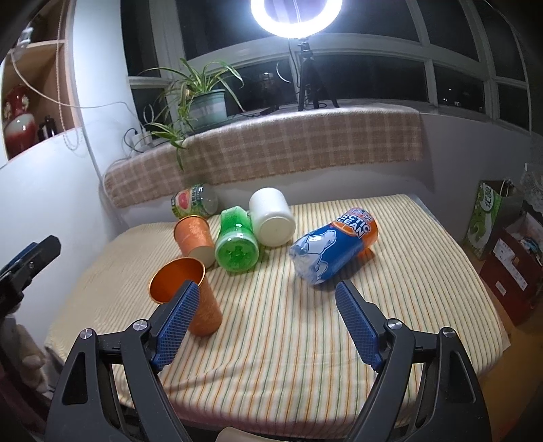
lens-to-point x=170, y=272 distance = 234 mm
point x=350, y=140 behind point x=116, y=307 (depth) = 130 mm
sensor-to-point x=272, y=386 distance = 164 mm
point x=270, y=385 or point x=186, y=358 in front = Point x=270, y=385
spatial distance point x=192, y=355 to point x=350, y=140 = 491 mm
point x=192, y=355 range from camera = 205 mm
